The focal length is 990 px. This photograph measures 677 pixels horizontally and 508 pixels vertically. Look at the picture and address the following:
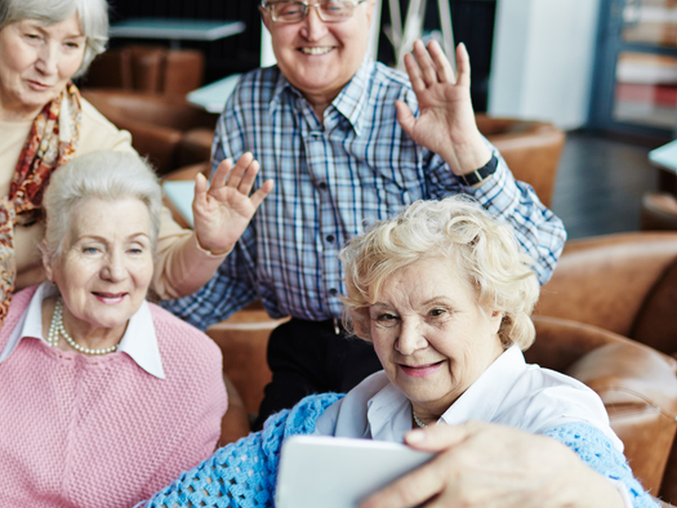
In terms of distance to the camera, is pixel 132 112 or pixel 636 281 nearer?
pixel 636 281

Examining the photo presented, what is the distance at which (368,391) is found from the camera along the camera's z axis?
1.46 metres

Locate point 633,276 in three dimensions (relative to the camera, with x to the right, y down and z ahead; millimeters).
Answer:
(853, 68, 2950)

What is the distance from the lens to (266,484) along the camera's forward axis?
148cm

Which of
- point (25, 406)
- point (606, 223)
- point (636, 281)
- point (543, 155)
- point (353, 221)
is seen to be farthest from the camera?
point (606, 223)

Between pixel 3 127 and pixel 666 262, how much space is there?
1919mm

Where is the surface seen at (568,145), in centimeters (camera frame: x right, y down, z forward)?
(207, -98, 925)

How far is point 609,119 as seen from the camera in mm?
9884

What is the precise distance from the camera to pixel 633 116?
9810 mm

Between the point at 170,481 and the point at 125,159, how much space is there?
1.93ft

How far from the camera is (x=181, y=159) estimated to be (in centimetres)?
447

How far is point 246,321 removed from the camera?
2588 millimetres

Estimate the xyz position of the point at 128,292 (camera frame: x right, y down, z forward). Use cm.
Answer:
(-36, 7, 168)

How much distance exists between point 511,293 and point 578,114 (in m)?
8.96

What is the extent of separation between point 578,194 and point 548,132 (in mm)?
2677

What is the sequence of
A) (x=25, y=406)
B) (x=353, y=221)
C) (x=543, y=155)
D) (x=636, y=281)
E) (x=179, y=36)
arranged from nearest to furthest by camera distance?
(x=25, y=406)
(x=353, y=221)
(x=636, y=281)
(x=543, y=155)
(x=179, y=36)

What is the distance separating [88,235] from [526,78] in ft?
26.4

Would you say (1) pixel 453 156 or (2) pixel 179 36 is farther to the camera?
(2) pixel 179 36

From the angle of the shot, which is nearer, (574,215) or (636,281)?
(636,281)

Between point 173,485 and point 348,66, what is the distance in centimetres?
92

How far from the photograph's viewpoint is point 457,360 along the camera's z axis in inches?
51.8

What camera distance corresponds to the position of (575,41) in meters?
9.71

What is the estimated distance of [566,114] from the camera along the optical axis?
32.2 feet
